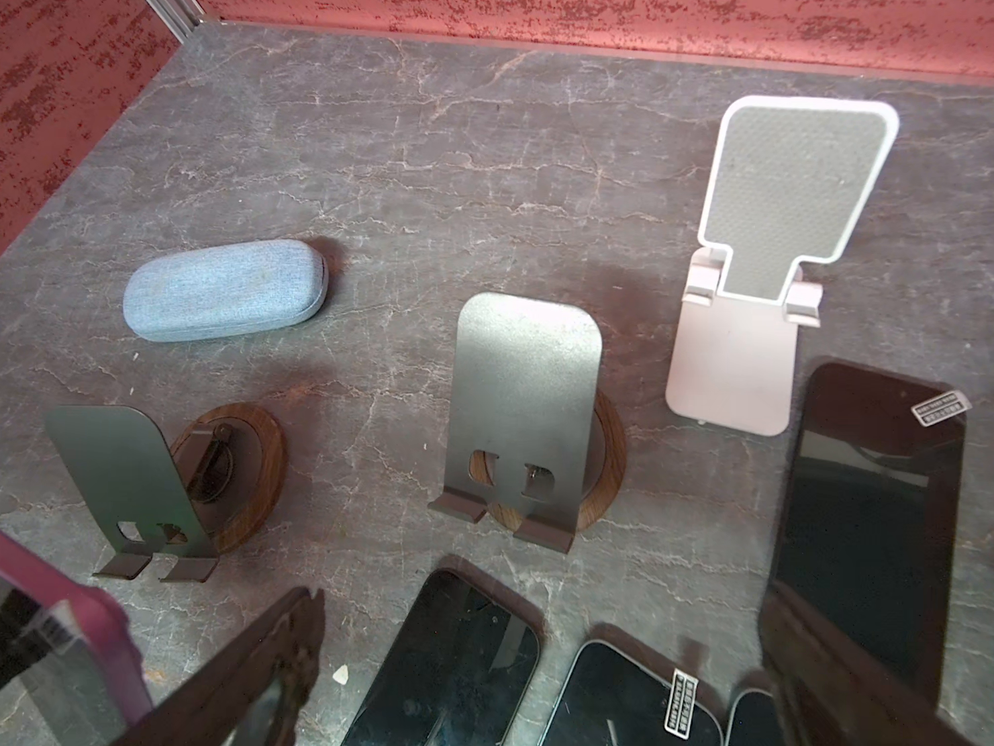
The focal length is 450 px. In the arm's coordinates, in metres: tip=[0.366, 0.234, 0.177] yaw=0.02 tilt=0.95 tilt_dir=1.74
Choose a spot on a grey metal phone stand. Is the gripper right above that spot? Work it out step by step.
Grey metal phone stand: pixel (123, 481)
Going straight down, the gripper lands at: (591, 605)
Error right in the picture ≈ -0.230 m
Error up in the picture ≈ 0.056 m
Picture right, in the arm's axes = (cos(yaw), sin(yaw)) = (cos(0.02), sin(0.02)) = (1.000, 0.020)
Picture up, in the arm's axes = (-sin(yaw), cos(yaw)) = (-0.020, 1.000)
Move = error right × picture right + error up × picture up = -0.230 × (1.000, 0.020) + 0.056 × (-0.020, 1.000) = (-0.231, 0.051) m
Target = tip + move = (0.366, 0.234) + (-0.231, 0.051) = (0.135, 0.285) m
Distance to move = √((-0.231)² + 0.051²) = 0.237 m
Lined up (within 0.02 m)? 0.237 ≥ 0.02, so no
